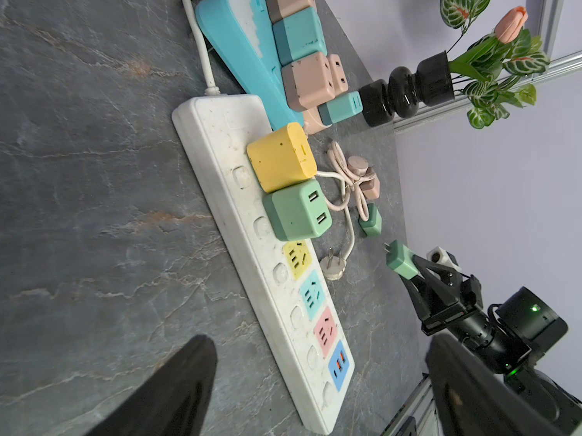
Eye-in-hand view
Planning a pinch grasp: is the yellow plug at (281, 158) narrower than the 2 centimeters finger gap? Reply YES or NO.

NO.

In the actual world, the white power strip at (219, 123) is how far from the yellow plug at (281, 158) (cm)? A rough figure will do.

5 centimeters.

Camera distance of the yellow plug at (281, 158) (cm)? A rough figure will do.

20 centimeters.

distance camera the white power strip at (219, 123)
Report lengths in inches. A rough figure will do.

8 inches.

